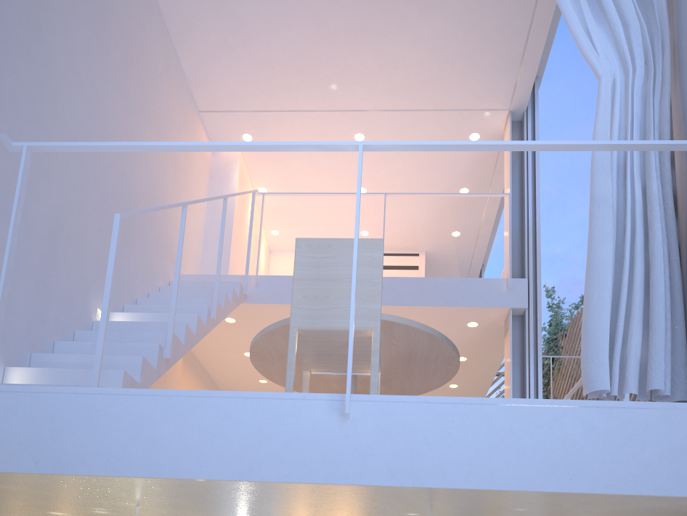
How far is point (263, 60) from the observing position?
3648mm

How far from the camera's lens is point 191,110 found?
3811 millimetres

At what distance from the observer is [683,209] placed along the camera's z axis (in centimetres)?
135

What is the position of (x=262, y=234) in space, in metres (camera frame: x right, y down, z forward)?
(-0.59, -0.15, 4.77)

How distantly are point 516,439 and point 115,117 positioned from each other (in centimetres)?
232

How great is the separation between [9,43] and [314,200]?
2562 millimetres

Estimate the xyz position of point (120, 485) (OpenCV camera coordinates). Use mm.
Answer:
(-430, 412, 1081)

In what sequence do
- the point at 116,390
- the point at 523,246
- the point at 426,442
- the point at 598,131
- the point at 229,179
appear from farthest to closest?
the point at 229,179 → the point at 523,246 → the point at 598,131 → the point at 116,390 → the point at 426,442

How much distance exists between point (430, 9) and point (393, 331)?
2200mm

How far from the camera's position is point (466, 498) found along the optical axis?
1.03 m

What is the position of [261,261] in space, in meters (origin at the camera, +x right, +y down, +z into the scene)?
(-0.61, 0.03, 4.74)

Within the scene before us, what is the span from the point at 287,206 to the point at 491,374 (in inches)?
72.7

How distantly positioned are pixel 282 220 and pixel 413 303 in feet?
5.83

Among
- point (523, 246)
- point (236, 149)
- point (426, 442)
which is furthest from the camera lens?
point (523, 246)

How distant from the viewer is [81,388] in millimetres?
1094

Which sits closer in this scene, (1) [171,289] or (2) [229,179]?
(1) [171,289]

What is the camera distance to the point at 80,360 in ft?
6.29

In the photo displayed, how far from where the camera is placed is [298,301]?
4.35 feet

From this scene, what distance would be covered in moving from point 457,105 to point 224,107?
4.27 ft

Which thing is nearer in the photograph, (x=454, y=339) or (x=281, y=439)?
(x=281, y=439)

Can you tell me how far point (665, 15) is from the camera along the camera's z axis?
159cm

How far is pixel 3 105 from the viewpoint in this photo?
6.65ft
